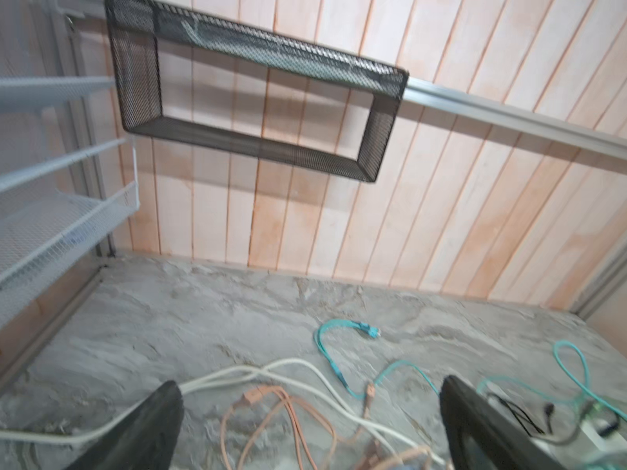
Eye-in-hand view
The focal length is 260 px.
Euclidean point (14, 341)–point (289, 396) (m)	0.375
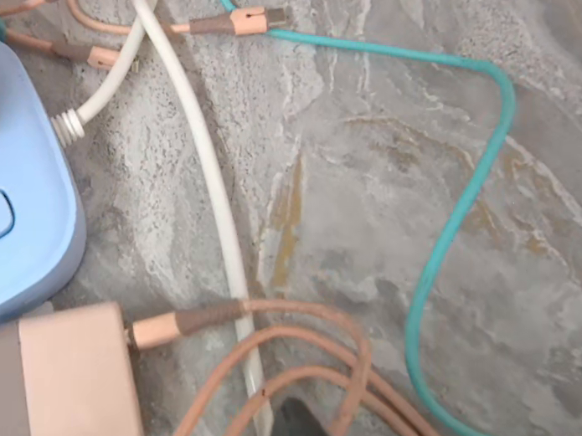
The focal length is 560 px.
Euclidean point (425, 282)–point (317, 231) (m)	0.037
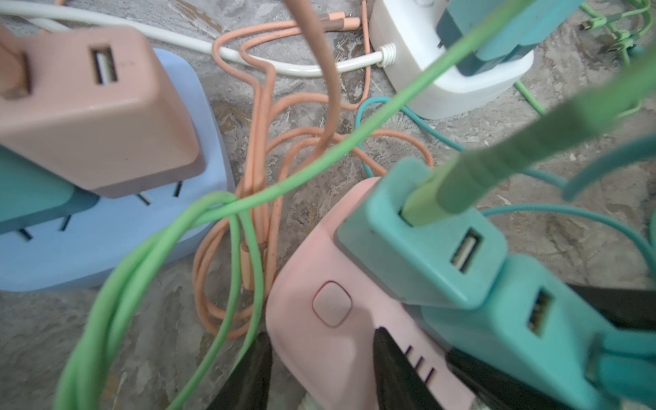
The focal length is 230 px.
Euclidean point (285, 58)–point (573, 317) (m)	0.188
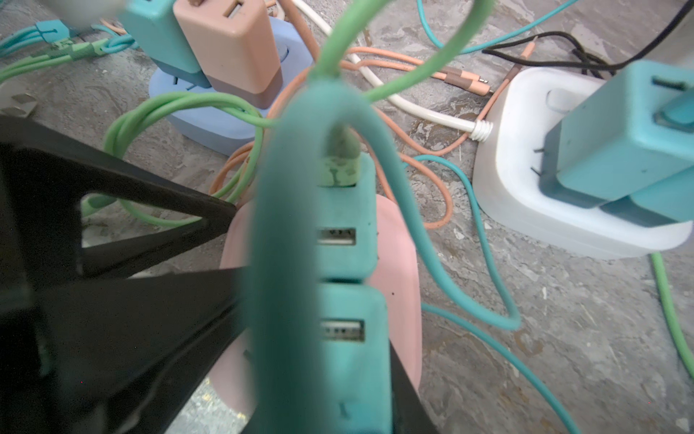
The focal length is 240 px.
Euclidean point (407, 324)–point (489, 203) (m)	0.099
